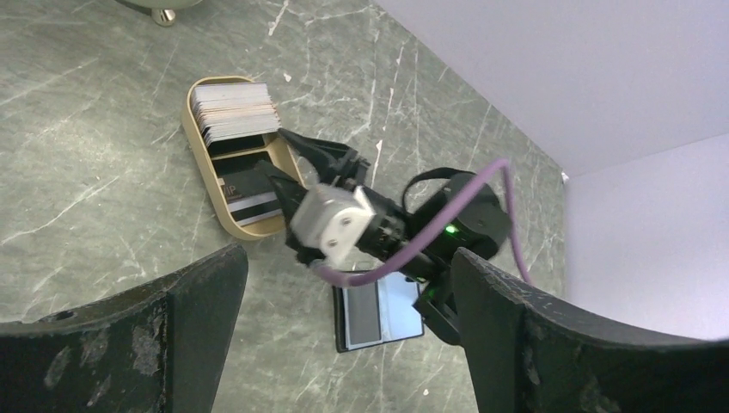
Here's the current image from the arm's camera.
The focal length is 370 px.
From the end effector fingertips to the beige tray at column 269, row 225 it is 0.326 meters.
